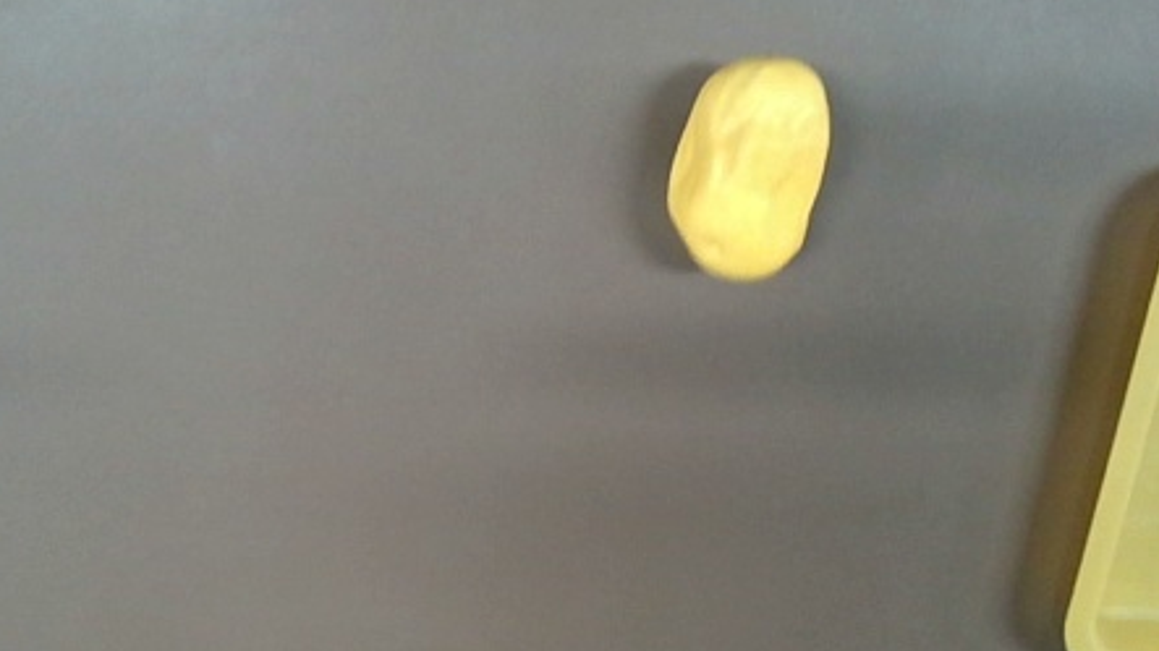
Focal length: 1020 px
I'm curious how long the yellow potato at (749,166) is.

Roughly 3.5 inches.

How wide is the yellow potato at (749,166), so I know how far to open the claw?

Probably around 2.4 inches.

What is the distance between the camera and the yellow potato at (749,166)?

The camera is 16.0 inches from the yellow potato at (749,166).

